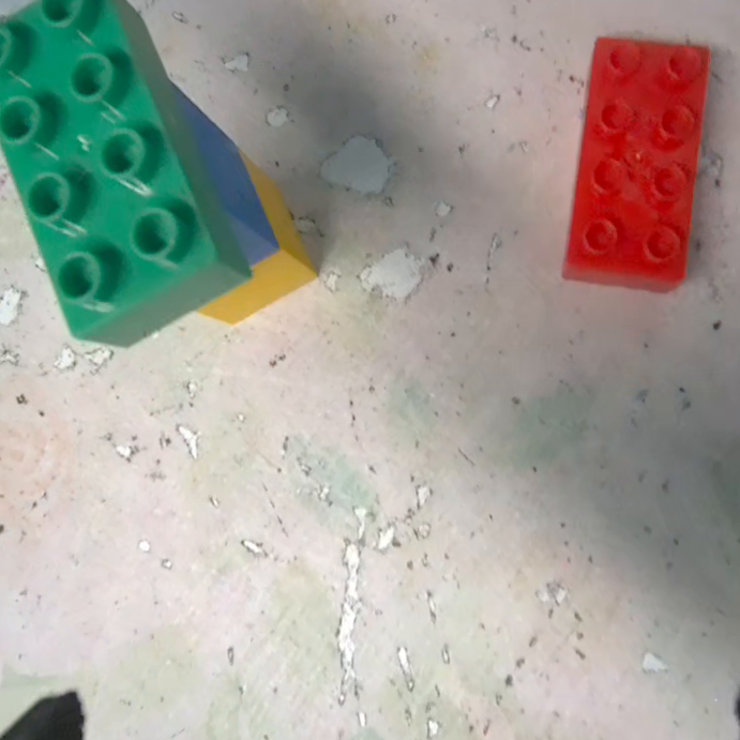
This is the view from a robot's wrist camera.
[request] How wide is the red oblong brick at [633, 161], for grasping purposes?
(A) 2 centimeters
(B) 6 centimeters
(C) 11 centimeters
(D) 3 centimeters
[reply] D
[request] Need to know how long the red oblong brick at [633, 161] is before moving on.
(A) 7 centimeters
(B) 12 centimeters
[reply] A
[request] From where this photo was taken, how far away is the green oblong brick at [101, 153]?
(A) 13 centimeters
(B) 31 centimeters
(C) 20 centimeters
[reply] A
